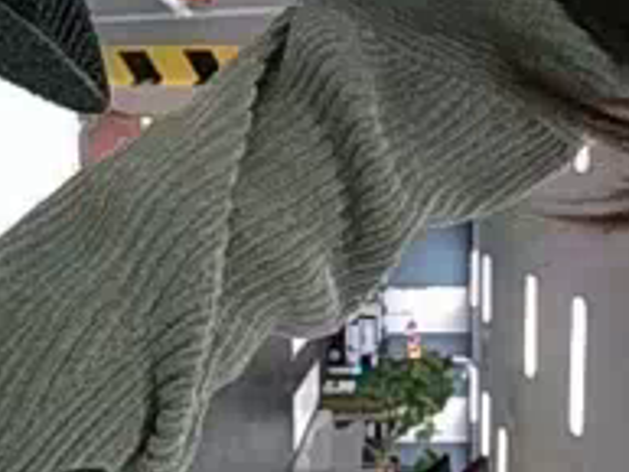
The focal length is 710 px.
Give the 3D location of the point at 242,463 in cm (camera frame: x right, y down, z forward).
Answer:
(-46.9, 152.4, 467.6)

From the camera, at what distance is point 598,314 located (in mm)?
5650

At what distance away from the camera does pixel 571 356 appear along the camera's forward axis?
6.52 meters

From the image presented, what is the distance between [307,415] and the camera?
7.53 metres

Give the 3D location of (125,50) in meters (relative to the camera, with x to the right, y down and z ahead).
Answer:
(-0.529, -0.525, 2.118)

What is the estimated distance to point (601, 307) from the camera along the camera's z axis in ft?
18.32

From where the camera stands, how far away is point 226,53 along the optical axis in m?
2.09

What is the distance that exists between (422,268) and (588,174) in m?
7.91

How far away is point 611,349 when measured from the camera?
208.12 inches

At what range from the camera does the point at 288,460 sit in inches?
246.33

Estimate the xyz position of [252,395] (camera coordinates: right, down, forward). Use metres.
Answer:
(-0.429, 1.143, 5.036)

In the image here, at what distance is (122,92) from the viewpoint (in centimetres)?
243.5

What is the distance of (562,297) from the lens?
7.00 meters
